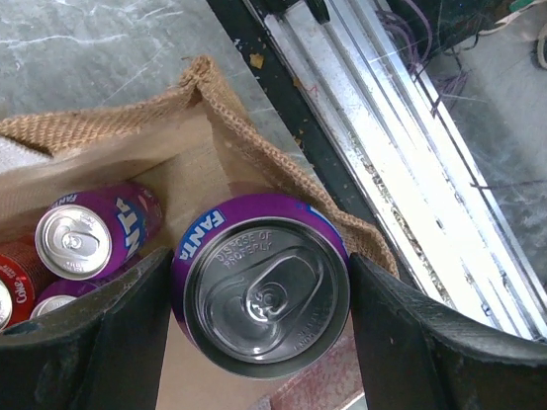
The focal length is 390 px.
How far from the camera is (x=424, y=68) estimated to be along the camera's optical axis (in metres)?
0.361

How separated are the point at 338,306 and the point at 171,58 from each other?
12.20 inches

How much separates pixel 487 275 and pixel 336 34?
11.04 inches

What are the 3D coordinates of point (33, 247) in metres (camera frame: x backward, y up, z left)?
(-0.313, -0.035, 0.198)

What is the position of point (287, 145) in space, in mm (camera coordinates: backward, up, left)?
(-371, 56, -13)

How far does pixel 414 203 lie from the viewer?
0.382 meters

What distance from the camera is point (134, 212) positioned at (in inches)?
11.94

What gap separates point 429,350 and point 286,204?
0.066m

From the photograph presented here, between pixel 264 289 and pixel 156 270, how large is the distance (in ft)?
0.114

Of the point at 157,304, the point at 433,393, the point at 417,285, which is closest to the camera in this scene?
the point at 433,393

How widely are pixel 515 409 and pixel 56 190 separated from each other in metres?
0.332

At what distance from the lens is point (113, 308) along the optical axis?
0.091 metres

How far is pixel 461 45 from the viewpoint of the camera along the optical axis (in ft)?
1.180

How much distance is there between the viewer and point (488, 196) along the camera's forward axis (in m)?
0.382

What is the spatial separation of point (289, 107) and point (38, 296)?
0.271m

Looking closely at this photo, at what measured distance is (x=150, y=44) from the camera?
0.356 meters

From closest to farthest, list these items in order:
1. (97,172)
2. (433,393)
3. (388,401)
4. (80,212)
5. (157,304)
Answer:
(433,393) → (388,401) → (157,304) → (80,212) → (97,172)

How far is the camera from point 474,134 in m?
0.378

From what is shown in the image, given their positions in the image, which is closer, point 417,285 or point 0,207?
point 0,207

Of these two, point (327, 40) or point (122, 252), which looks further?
point (327, 40)

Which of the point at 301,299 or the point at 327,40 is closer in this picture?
the point at 301,299

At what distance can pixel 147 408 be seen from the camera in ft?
0.372

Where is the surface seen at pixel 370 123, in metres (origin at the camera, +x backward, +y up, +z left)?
(-0.368, 0.078, -0.092)
